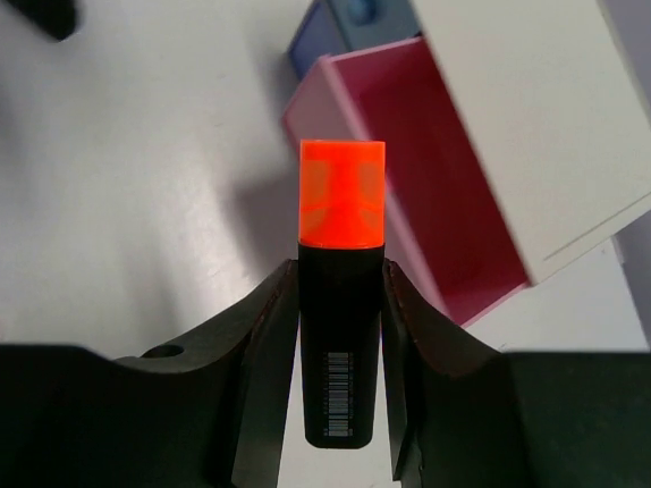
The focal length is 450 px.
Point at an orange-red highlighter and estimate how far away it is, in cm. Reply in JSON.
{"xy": [340, 285], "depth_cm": 13.1}
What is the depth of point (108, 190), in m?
0.299
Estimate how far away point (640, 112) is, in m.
0.313
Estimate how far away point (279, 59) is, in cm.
37.5
